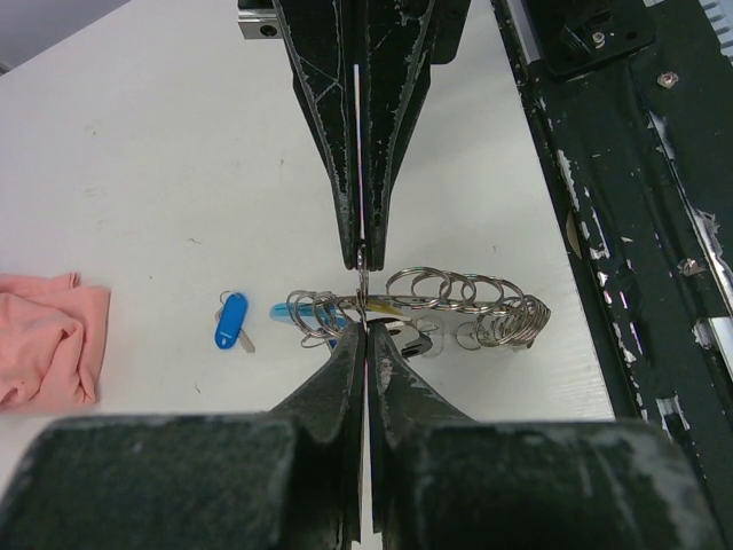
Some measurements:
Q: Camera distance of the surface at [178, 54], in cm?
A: I'd say 50 cm.
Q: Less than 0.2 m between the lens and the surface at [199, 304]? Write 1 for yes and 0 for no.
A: 0
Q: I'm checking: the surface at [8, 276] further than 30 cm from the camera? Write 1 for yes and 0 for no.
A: 1
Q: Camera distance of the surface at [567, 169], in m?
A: The surface at [567, 169] sits about 0.30 m away.
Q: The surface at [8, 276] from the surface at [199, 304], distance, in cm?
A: That's roughly 28 cm.
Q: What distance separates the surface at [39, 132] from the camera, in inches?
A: I'd estimate 22 in.
